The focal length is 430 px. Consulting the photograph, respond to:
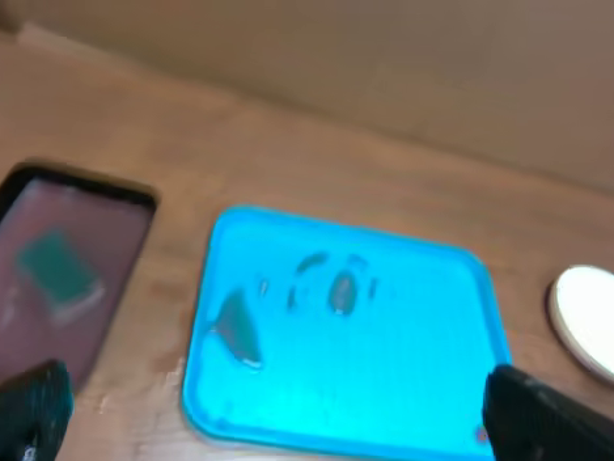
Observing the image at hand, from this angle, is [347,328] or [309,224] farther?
[309,224]

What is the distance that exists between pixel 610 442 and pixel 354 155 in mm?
715

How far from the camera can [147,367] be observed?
0.45 meters

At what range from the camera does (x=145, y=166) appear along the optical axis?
61.2 cm

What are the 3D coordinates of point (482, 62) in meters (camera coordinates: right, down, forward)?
(0.278, -0.268, 0.694)

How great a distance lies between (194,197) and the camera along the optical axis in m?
0.60

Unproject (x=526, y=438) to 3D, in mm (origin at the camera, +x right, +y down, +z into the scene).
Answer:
(41, 39, 82)

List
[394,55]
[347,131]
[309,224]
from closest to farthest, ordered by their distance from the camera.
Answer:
[309,224] < [394,55] < [347,131]

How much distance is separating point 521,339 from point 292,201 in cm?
38.5

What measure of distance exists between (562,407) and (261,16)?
70.2 cm

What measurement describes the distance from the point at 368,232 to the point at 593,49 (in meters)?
0.44

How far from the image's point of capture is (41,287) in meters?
0.44

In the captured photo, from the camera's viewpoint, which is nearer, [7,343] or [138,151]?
[7,343]

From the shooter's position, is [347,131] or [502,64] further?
[347,131]

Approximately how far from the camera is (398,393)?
51.9 centimetres

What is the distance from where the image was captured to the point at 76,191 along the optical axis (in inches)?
21.63

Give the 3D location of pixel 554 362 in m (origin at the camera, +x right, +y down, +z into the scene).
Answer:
(0.346, 0.184, 0.615)

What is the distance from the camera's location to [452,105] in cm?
76.3

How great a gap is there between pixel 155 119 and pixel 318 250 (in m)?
0.34

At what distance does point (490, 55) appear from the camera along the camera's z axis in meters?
0.68

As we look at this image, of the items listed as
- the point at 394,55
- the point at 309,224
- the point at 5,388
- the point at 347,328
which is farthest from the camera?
the point at 394,55

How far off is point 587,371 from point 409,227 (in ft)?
1.04

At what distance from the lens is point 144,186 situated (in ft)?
1.94
